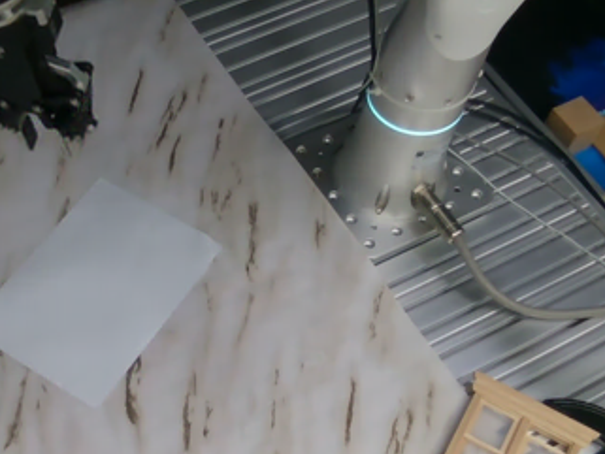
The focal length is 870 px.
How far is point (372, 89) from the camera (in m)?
1.083
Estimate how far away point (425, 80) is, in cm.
99.9
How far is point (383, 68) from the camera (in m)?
1.037
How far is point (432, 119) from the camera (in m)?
1.053
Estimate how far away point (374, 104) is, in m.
1.089
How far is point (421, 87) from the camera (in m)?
1.010
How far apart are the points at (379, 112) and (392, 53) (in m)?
0.088
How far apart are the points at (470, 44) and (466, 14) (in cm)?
5.4
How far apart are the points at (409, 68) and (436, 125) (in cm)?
9.7
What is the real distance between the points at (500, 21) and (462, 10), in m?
0.064
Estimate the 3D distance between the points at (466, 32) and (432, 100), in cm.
10.6
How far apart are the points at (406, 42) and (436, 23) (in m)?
0.062
